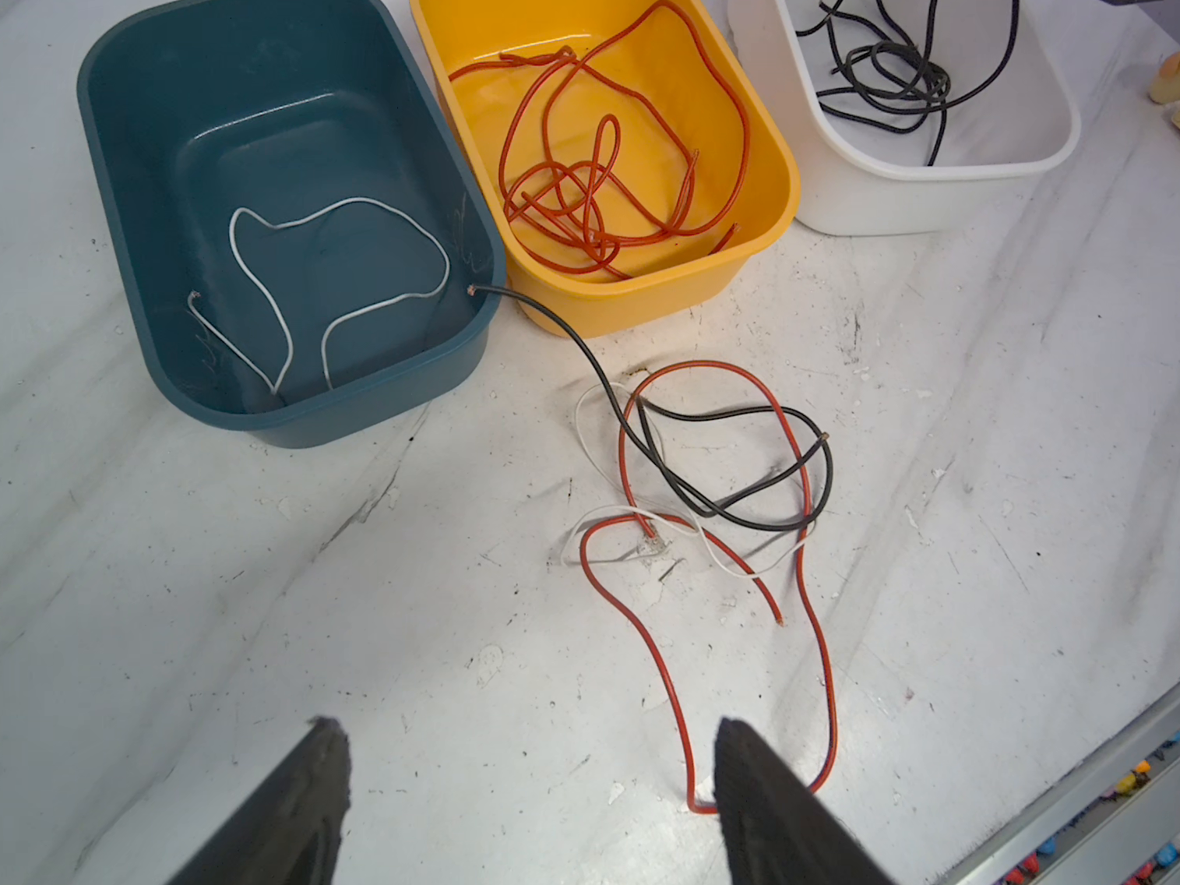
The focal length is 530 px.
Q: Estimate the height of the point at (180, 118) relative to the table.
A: Its height is 23 millimeters.
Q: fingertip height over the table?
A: The tips are 172 millimeters up.
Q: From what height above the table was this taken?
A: It's 277 millimeters up.
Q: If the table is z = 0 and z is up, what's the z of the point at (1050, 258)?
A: Its height is 0 millimeters.
